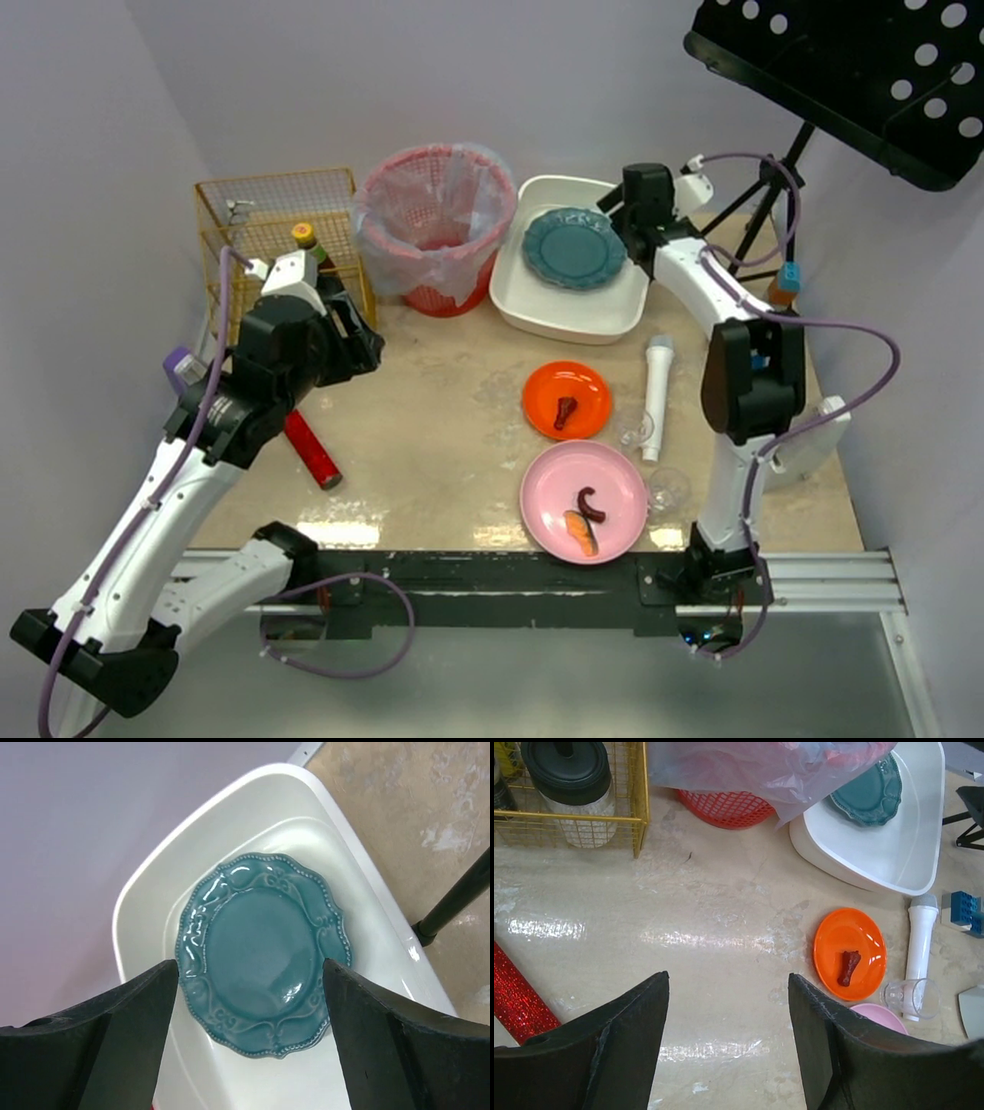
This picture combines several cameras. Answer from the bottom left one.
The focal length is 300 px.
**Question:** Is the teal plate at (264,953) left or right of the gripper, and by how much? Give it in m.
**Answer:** 0.015 m to the right

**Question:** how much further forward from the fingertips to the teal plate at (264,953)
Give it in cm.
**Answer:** 9.9 cm

